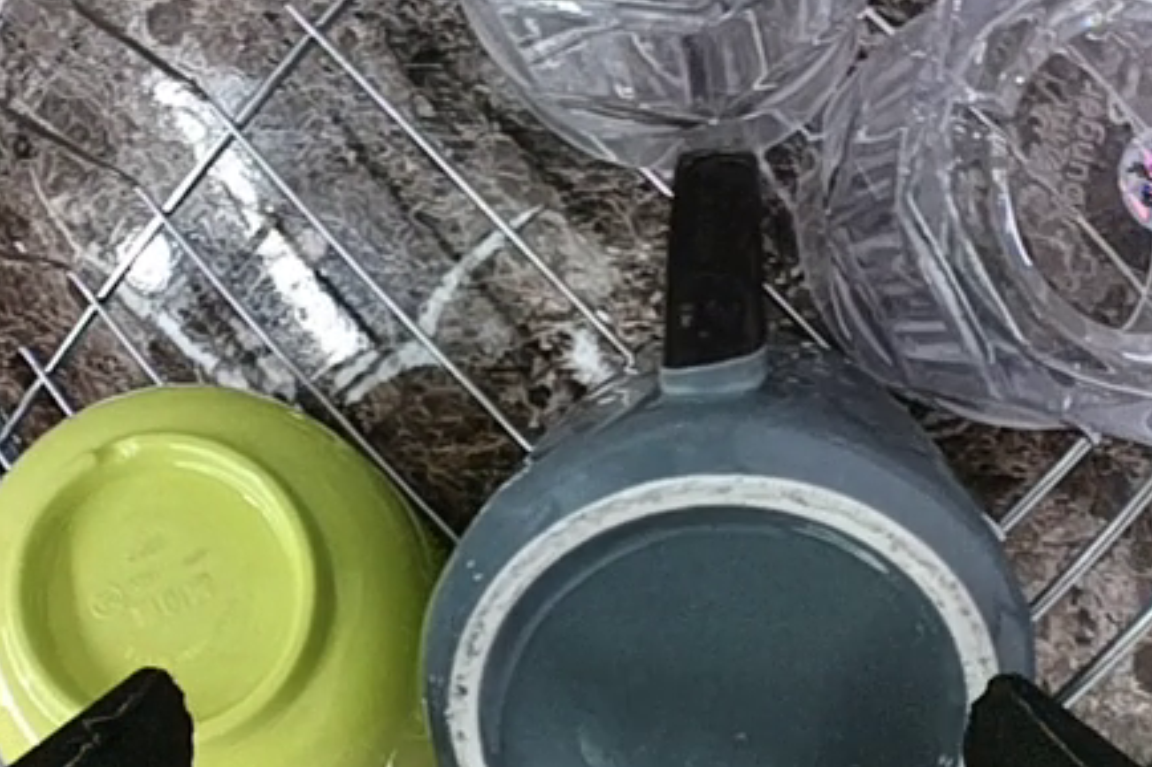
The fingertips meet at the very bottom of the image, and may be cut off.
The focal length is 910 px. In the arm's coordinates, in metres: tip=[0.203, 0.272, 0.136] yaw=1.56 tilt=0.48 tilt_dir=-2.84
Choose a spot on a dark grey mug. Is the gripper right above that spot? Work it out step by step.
Dark grey mug: at (718, 632)
Going straight down, the gripper lands at: (597, 693)
Gap right in the image ≈ 0.015 m
Gap up in the image ≈ 0.009 m
Image right, in the arm's axes = (cos(yaw), sin(yaw)) = (cos(1.56), sin(1.56)) = (0.011, 1.000)
Image up, in the arm's axes = (-sin(yaw), cos(yaw)) = (-1.000, 0.011)
Move = gap right · image right + gap up · image up = 0.015 · (0.011, 1.000) + 0.009 · (-1.000, 0.011) = (-0.009, 0.015) m
Target = tip + move = (0.203, 0.272) + (-0.009, 0.015) = (0.194, 0.287) m
Distance to move = √((-0.009)² + 0.015²) = 0.017 m
Lined up (within 0.02 m)? 0.017 < 0.02, so yes
